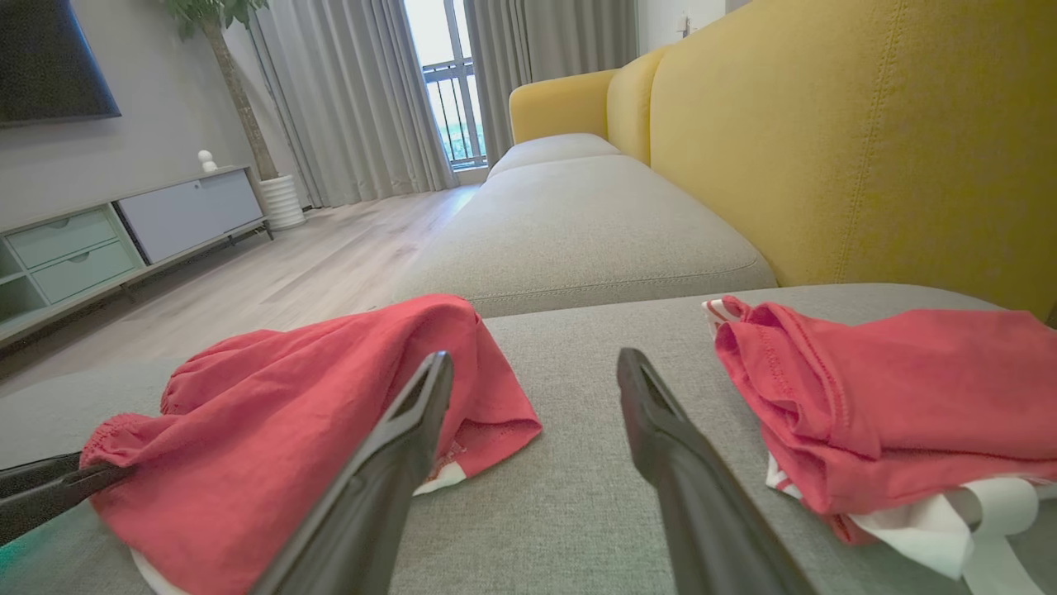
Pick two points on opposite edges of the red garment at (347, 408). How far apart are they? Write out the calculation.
Physical span ≈ 21.2 cm
Edges: (111, 528), (489, 336)
Span in pixels = √((489 − 111)² + (528 − 336)²) = 424 px
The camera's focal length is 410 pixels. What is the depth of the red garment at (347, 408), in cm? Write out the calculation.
Distance = focal length × physical span ÷ span in pixels = 410 × 21.2 ÷ 424 = 20.5 cm
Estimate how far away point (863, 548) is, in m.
0.15
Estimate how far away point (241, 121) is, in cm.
277.8
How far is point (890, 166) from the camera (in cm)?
40.5
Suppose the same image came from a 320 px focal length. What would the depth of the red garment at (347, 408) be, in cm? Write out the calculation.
Distance = focal length × physical span ÷ span in pixels = 320 × 21.2 ÷ 424 = 16.0 cm
